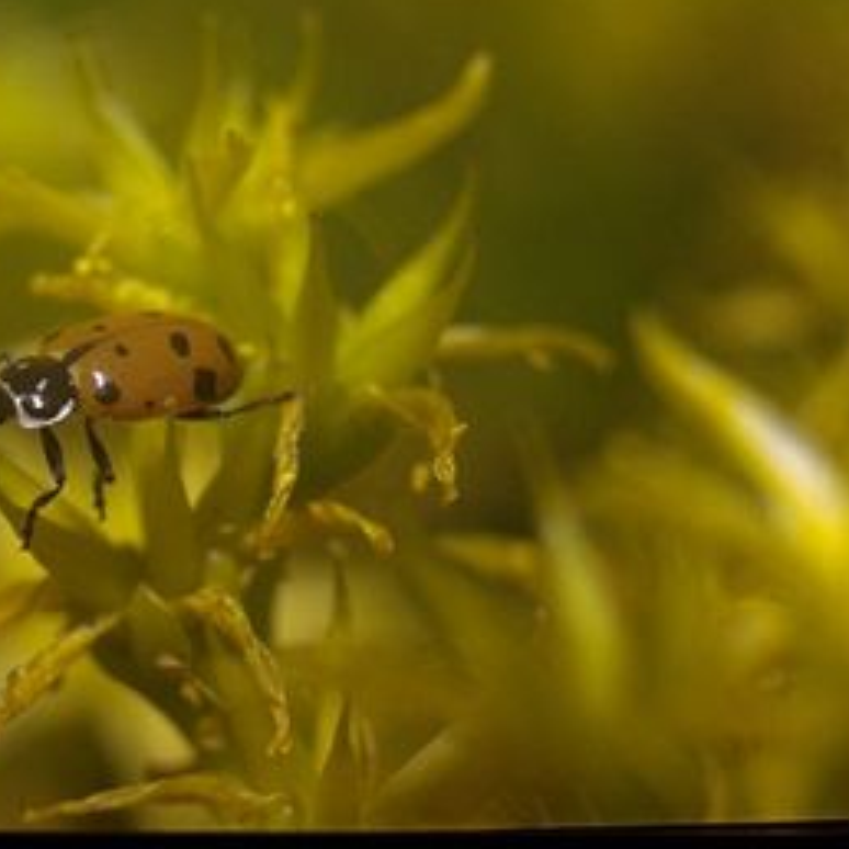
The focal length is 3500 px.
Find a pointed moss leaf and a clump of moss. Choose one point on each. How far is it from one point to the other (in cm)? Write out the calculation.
Pointed moss leaf: pixel (758, 449), depth ≈ 7.7 cm
Clump of moss: pixel (261, 468), depth ≈ 7.0 cm
Offset in the image plane ≈ 1.1 cm
Depth offset = 7.7 - 7.0 = 0.7 cm
Distance = sqrt(offset in the image plane^2 + depth offset^2) = sqrt(1.1^2 + 0.7^2) = 1.3 cm
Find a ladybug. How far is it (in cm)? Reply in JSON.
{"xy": [100, 389], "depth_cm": 7.0}
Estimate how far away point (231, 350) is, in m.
0.070
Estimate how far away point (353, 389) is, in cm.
7.0
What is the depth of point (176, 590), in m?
0.070
